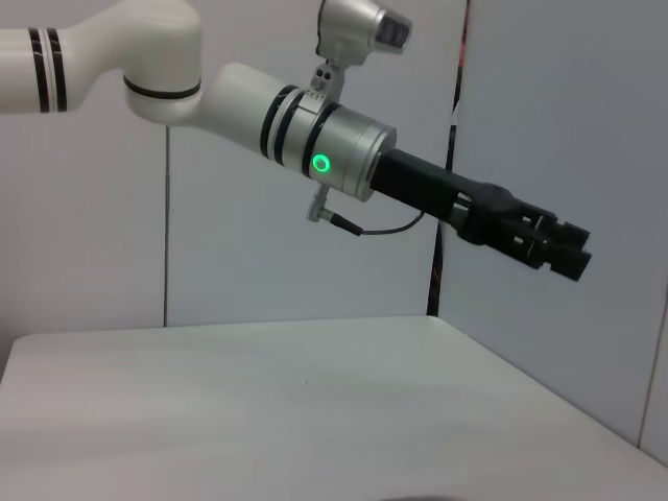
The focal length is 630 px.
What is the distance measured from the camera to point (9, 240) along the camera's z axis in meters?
0.765

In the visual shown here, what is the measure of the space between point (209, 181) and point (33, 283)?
24.8cm

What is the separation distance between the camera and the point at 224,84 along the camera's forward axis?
0.467m

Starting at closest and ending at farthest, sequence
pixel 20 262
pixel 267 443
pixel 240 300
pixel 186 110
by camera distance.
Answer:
1. pixel 186 110
2. pixel 267 443
3. pixel 20 262
4. pixel 240 300

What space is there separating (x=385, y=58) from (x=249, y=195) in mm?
261

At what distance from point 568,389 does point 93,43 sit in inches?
23.69

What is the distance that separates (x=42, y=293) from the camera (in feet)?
2.602

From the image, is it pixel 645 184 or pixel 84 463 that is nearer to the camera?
pixel 84 463

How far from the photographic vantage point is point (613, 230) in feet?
2.153

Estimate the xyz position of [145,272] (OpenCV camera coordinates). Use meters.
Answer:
(-0.255, 0.027, 0.830)

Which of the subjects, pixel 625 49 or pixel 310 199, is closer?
pixel 625 49

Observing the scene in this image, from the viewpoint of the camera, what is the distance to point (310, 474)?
0.544 m

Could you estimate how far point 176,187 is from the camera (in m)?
0.813

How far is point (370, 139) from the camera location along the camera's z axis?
0.455m

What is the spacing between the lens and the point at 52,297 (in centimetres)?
79.8

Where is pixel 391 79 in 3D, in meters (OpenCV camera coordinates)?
(0.070, -0.237, 0.870)

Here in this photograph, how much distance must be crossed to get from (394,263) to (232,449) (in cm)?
45.2

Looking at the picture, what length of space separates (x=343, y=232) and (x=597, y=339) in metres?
0.374

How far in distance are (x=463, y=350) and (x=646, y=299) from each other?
29.2 cm

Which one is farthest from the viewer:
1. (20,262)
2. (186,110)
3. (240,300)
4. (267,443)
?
(240,300)

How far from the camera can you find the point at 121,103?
2.507ft

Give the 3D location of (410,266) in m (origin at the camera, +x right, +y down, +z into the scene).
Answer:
(0.107, 0.023, 0.967)
